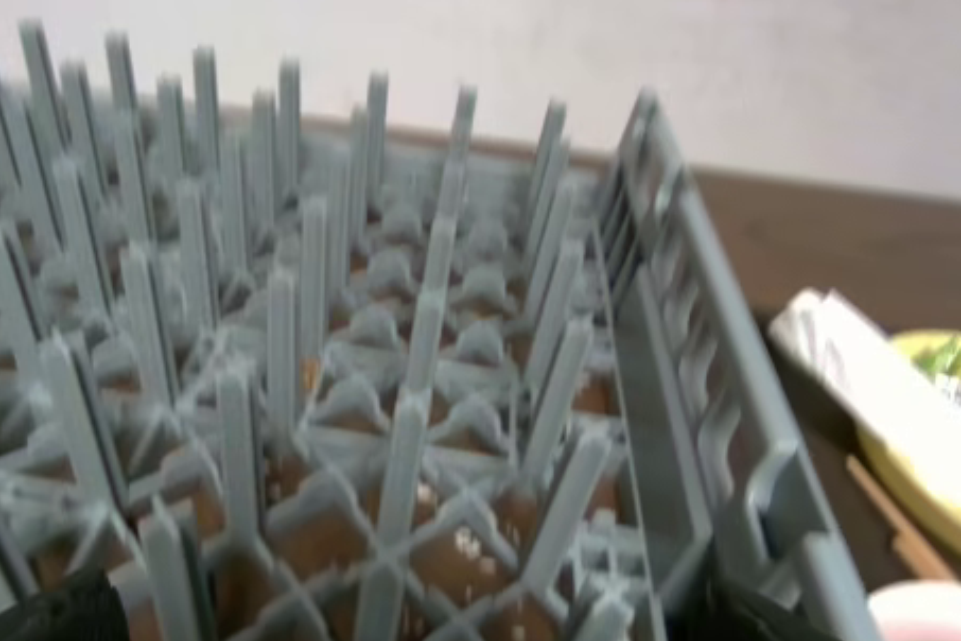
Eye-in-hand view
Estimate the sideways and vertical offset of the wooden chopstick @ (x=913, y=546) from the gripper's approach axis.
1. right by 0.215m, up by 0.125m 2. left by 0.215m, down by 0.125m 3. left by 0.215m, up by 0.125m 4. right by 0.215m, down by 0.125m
4
